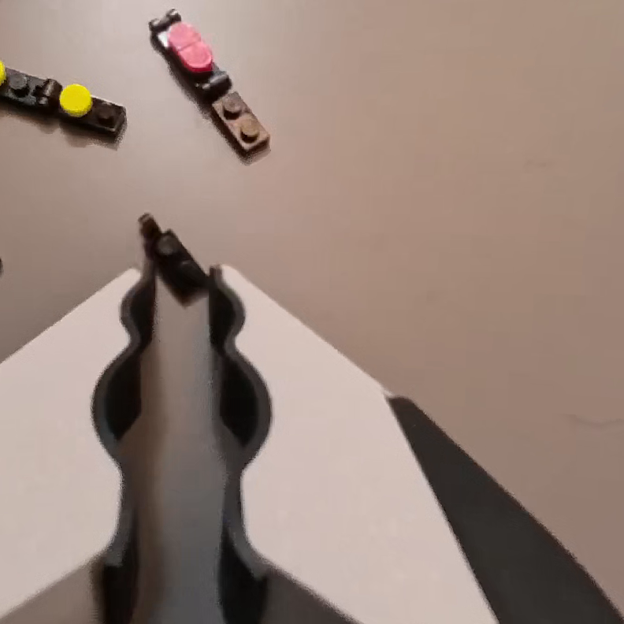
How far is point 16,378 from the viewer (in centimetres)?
8.9

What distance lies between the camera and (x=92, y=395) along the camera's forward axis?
0.290 feet

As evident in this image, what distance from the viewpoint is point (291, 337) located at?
0.354 ft

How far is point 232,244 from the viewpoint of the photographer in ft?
0.523

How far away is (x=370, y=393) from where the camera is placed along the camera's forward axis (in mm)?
98

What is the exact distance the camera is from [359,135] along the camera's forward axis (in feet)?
0.577
